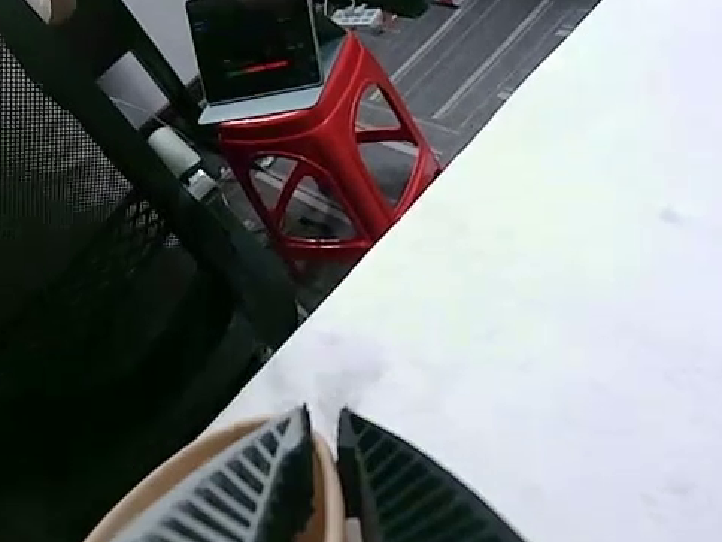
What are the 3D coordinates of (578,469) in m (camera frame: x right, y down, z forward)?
(0.108, 0.099, 0.335)

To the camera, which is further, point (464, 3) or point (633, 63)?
point (464, 3)

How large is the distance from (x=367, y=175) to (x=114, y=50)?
2.756 feet

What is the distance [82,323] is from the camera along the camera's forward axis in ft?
2.313

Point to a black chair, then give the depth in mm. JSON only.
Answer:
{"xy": [41, 223], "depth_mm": 626}

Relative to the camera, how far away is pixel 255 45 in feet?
3.936

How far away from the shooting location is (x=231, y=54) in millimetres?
1223

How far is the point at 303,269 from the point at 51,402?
84.6 cm

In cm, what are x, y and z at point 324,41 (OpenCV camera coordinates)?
(-6.6, -41.1, 122.7)

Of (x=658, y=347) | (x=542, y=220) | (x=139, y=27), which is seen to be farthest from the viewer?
(x=139, y=27)

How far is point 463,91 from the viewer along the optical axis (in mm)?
1733

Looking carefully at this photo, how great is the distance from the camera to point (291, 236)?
1.579m

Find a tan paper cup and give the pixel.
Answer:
(152, 488)

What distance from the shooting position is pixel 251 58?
3.971ft

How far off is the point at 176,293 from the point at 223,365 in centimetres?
10.2

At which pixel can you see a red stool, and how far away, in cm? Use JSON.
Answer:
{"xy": [325, 145], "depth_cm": 119.4}

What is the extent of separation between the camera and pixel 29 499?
0.737m

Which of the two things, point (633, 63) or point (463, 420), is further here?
point (633, 63)

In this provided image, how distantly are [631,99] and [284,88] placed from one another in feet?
2.722

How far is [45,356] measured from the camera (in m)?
0.689
